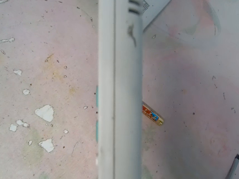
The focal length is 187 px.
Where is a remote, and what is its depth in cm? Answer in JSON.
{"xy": [119, 79], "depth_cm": 5.9}
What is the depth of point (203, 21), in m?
0.291
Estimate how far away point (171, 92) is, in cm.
26.6
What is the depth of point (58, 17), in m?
0.236
